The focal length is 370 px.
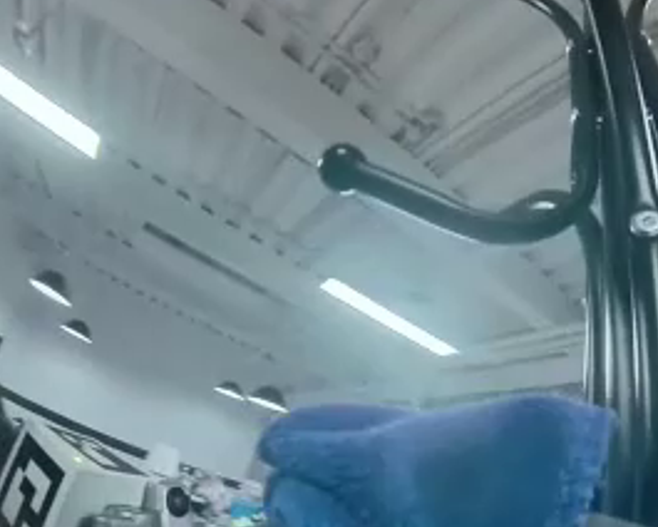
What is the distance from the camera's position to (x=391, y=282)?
11.384ft

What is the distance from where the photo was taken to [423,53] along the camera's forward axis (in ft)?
5.510

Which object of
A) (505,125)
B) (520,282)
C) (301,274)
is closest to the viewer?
(505,125)

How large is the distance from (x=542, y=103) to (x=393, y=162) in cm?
86.7

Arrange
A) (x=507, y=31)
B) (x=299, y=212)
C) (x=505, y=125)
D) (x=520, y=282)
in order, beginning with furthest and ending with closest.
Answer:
(x=299, y=212)
(x=520, y=282)
(x=505, y=125)
(x=507, y=31)

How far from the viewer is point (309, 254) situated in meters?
3.594

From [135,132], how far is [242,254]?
136.8 centimetres

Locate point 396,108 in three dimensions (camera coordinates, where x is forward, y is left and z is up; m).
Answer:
(1.999, -0.329, 0.854)

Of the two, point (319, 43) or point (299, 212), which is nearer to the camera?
point (319, 43)

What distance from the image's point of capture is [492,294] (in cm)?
242.0

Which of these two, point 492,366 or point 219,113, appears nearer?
point 219,113

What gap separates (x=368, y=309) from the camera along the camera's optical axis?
266.8cm

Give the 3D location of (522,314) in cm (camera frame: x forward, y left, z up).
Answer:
(249.1, -141.1, -36.3)

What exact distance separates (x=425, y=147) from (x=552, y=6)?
6.448ft

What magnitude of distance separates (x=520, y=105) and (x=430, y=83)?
0.463 metres

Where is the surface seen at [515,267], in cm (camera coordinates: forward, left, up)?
(239.6, -128.1, -0.5)

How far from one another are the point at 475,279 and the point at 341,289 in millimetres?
916

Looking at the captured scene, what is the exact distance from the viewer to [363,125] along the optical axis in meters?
2.096

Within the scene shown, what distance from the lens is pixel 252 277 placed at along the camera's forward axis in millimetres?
3638

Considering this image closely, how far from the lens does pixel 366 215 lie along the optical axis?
2815mm

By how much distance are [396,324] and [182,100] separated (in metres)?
2.153

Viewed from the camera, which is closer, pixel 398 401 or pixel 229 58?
pixel 229 58

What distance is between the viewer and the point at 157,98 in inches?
103.56
